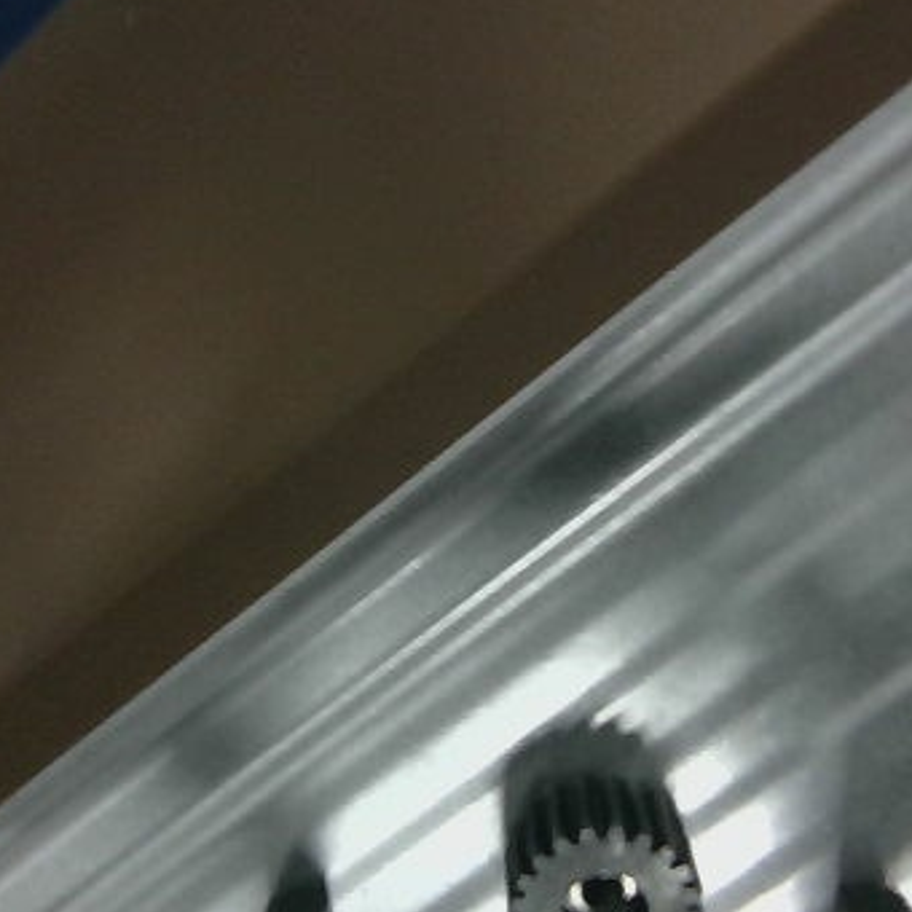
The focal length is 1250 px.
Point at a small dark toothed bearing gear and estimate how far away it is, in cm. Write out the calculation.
Location: (604, 899)
Endpoints: (508, 858), (690, 858)
Apparent size = 690 - 508 = 182 px
True size ≈ 2.0 cm
Distance = focal length * true size / apparent size = 1250 * 2.0 / 182 = 13.7 cm
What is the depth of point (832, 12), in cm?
12.7
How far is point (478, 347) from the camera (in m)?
0.137
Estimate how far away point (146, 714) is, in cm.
14.5
